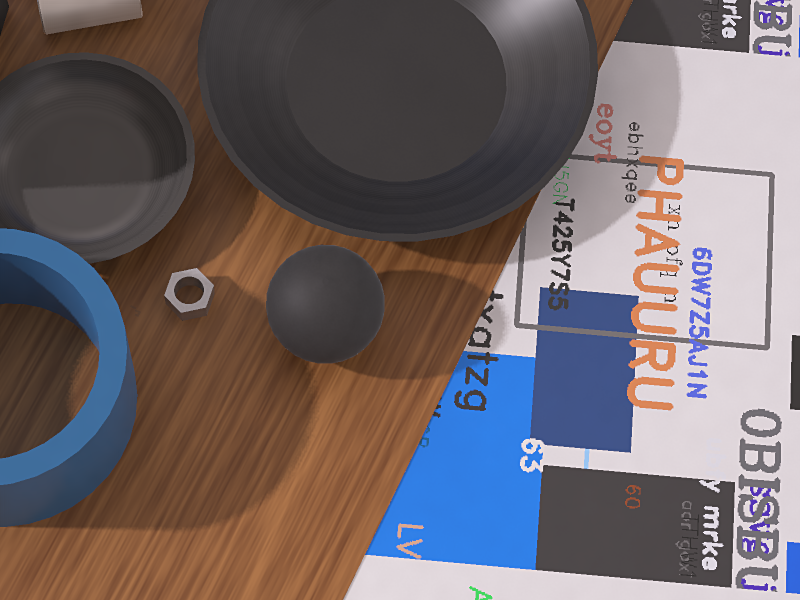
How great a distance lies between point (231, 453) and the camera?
84.5 cm

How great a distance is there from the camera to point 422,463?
847mm

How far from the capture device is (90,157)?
0.883 metres

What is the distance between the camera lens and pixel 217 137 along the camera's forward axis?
86.6 cm

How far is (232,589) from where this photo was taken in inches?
32.55

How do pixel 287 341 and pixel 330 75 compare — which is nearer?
pixel 287 341

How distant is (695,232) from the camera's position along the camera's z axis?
884 mm

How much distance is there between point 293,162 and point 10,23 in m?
0.127

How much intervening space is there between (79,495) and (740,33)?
0.313m

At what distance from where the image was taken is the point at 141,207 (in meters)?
0.875

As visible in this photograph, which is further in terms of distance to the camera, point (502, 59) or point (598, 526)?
point (502, 59)

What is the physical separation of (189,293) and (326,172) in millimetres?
69

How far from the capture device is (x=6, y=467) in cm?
79.1

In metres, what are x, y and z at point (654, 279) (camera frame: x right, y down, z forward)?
(0.095, -0.008, 0.876)

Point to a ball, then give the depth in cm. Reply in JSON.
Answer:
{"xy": [325, 304], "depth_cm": 82.3}

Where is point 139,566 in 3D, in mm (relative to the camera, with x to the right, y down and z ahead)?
(-92, 94, 829)

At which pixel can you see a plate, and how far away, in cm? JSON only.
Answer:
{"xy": [398, 106], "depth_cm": 89.5}

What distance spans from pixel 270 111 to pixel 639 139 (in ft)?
0.463
